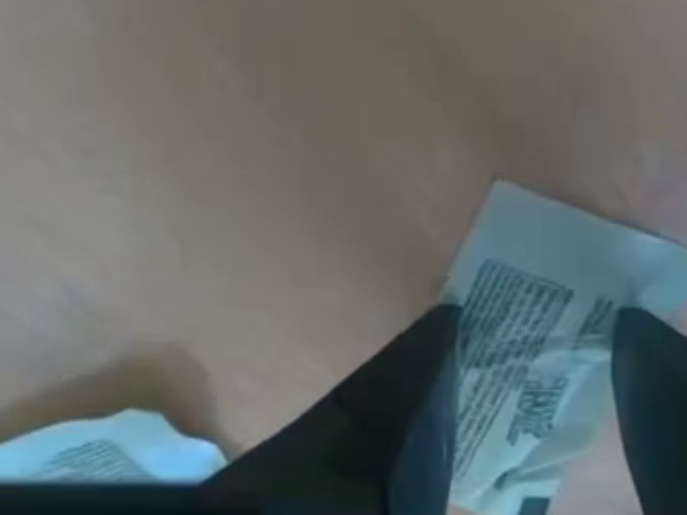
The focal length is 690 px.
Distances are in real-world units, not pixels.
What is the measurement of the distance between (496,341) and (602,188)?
3.0cm

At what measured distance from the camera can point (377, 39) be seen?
0.082 metres

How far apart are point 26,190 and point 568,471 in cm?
9.7

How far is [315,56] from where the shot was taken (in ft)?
0.277

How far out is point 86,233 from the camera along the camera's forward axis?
4.12 inches

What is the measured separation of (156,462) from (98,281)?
0.034 meters

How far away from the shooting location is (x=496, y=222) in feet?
0.309

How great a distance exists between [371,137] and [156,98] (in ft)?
0.088

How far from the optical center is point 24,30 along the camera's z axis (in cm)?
8.8

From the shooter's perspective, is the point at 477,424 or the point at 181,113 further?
the point at 477,424

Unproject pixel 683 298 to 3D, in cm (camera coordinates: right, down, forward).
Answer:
(5.1, 0.6, 9.7)

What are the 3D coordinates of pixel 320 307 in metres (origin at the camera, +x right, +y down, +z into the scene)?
(-0.003, 0.007, 0.107)

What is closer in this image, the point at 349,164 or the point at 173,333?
the point at 349,164

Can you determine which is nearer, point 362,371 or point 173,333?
point 362,371

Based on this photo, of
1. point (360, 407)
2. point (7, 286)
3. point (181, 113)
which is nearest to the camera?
point (360, 407)

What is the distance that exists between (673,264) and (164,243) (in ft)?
0.238

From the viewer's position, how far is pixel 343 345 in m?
0.111

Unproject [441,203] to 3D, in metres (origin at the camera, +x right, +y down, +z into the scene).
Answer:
(0.013, -0.007, 0.094)

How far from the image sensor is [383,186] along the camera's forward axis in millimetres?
94

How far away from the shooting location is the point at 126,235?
4.10 inches

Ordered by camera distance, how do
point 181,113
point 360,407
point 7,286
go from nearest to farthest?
point 360,407 < point 181,113 < point 7,286

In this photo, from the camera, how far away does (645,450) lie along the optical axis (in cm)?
8.8
